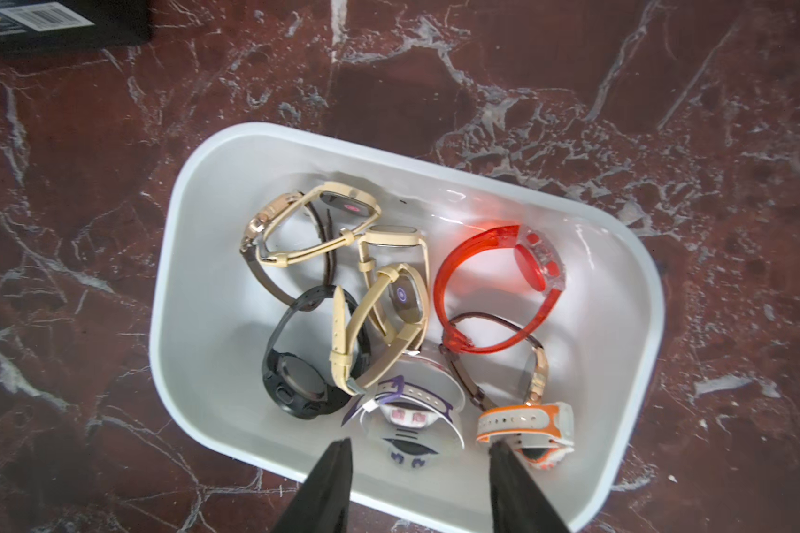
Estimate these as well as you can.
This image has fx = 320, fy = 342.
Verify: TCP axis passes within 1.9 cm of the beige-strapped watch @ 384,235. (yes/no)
No
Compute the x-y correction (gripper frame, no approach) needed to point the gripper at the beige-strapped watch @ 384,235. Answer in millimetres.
Move the gripper 19 mm left and 28 mm up.
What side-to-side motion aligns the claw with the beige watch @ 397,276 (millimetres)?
Approximately 12 mm left.
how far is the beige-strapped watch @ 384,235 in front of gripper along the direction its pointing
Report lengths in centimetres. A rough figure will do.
Something like 11 cm.
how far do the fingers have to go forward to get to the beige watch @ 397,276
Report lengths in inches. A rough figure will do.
About 4 in.
